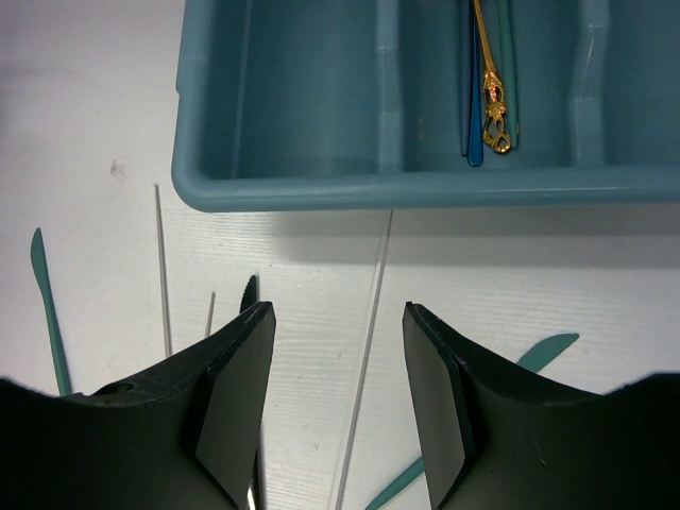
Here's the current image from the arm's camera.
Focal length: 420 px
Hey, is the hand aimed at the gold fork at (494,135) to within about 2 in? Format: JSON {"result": false}
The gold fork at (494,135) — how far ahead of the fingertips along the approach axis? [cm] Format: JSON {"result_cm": 18.5}
